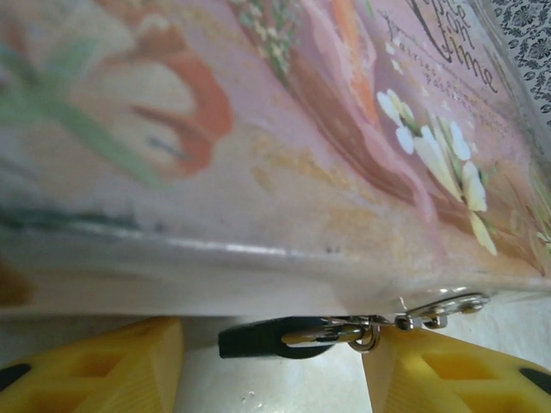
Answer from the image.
estimated depth of the padlock near (268, 338) (mm): 85
